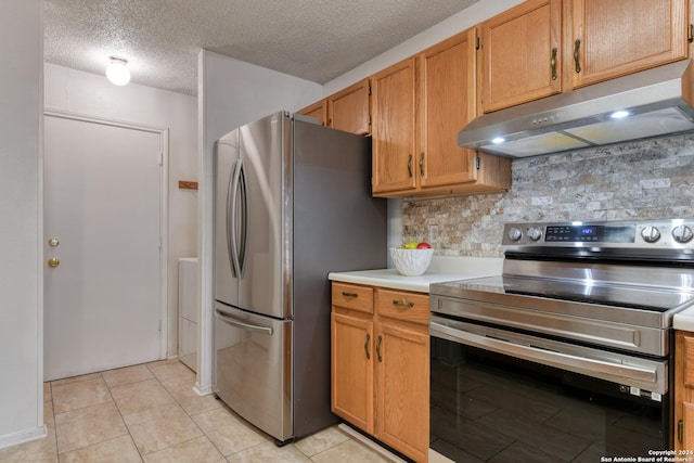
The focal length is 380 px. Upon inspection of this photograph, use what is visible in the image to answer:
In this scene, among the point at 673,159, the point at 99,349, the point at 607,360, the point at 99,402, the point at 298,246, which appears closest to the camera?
the point at 607,360

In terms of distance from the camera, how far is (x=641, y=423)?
1095 millimetres

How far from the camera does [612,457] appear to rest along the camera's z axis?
3.77 ft

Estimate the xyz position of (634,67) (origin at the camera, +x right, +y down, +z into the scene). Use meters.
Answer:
(1.04, -0.59, 1.39)

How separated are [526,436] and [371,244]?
142 cm

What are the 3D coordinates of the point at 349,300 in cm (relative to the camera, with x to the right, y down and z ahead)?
(2, 39, 213)

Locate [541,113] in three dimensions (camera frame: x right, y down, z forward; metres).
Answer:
(0.77, -0.47, 1.53)

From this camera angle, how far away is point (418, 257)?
2143 mm

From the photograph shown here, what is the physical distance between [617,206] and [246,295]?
1968 millimetres

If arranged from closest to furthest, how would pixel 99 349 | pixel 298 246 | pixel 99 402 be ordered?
pixel 298 246, pixel 99 402, pixel 99 349

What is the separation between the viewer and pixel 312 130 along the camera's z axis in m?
2.21

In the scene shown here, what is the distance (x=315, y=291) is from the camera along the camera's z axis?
2215 millimetres

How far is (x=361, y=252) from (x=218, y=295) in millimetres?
1050

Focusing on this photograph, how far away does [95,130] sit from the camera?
10.5 feet

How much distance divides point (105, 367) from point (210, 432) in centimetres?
162

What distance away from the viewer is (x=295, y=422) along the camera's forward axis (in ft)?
6.87

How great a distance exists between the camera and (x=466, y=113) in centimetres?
193

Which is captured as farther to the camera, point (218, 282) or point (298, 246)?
point (218, 282)

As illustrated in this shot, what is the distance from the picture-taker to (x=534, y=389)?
1330mm

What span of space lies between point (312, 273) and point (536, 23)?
1625mm

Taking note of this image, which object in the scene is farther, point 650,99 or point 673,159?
point 673,159

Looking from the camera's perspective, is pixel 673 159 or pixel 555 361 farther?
pixel 673 159

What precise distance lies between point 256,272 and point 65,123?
2218 mm
